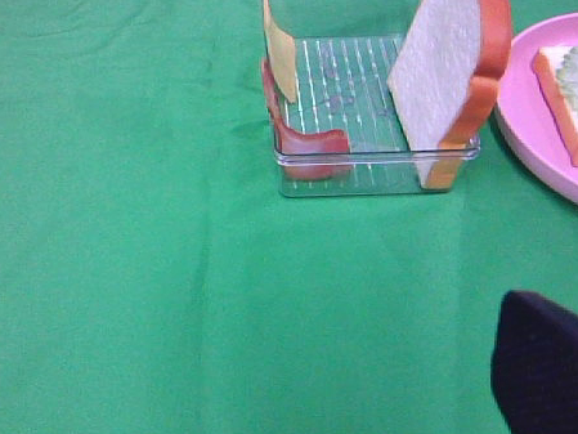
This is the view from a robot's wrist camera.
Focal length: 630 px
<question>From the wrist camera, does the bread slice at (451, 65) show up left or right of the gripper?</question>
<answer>Right</answer>
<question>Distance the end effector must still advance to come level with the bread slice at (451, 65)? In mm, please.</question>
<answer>294 millimeters</answer>
